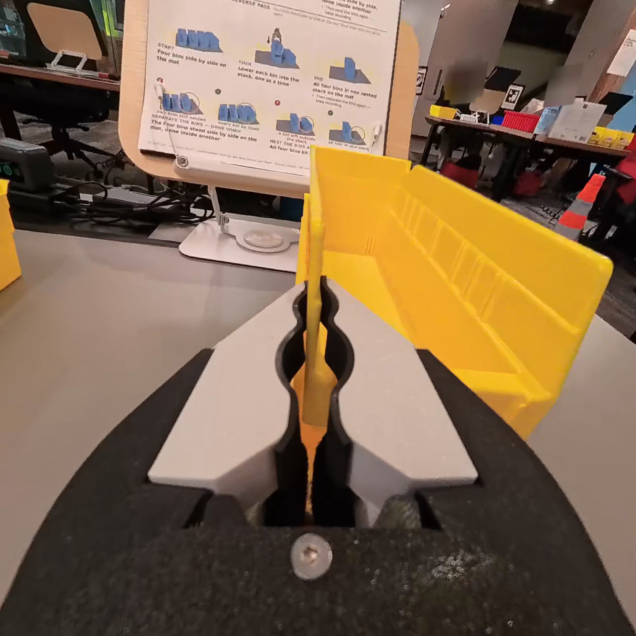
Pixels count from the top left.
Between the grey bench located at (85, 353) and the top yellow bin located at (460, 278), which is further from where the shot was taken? The grey bench, by depth.
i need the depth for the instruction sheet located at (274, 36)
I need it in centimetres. The camera is 39.9 centimetres from the instruction sheet located at (274, 36).
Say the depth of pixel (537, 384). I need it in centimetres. Its depth is about 13.9 centimetres.
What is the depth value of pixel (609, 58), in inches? It's about 180.0 inches away.
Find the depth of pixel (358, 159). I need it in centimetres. Close to 33.6 centimetres.
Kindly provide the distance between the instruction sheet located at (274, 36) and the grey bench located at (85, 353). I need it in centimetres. That's roughly 40.3 centimetres.
